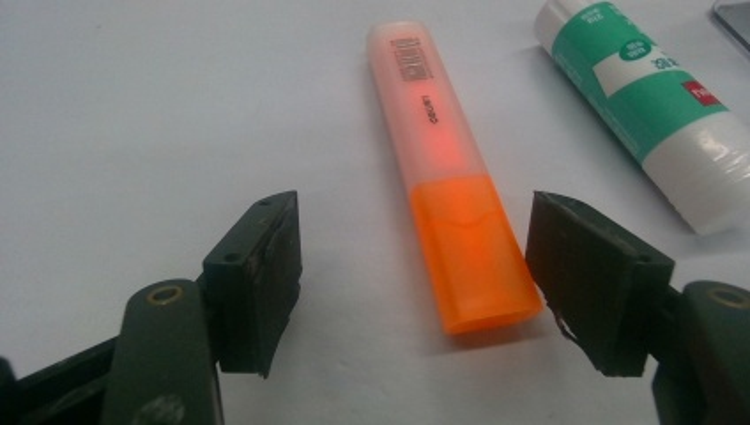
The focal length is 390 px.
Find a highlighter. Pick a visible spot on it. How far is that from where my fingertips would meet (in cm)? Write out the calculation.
Where the fingertips would meet: pixel (409, 219), depth ≈ 11.2 cm
Highlighter: pixel (480, 277), depth ≈ 9.4 cm
Ahead = object depth - fingertip depth = 9.4 - 11.2 = -1.8 cm
Right of the fingertips ≈ 1.6 cm
Down from the fingertips ≈ 1.4 cm
Straight-line distance = sqrt(ahead^2 + right^2 + down^2) = sqrt((-1.8)^2 + 1.6^2 + 1.4^2) = 2.8 cm
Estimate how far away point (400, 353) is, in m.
0.100
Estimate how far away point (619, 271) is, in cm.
6.4
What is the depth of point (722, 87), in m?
0.147
